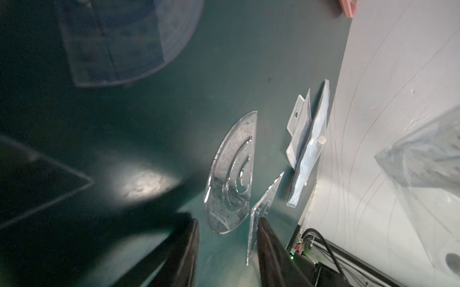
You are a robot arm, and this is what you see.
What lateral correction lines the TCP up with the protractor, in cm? Right 0.3 cm
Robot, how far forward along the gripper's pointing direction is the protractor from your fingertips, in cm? 3.0 cm
